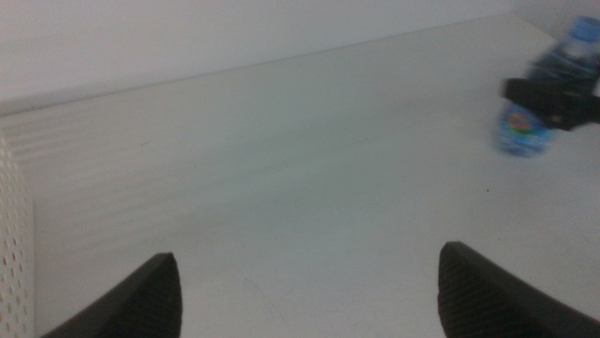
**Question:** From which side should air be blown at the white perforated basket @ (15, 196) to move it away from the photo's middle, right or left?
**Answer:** right

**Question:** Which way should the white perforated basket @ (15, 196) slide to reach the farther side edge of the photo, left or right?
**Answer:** right

